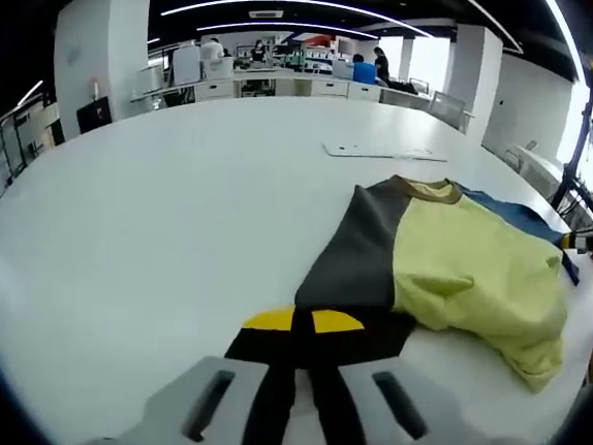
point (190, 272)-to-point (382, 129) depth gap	33.8 cm
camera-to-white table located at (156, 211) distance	24.2 cm
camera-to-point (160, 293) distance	16.1 cm
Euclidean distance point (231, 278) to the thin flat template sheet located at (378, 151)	36.6 cm
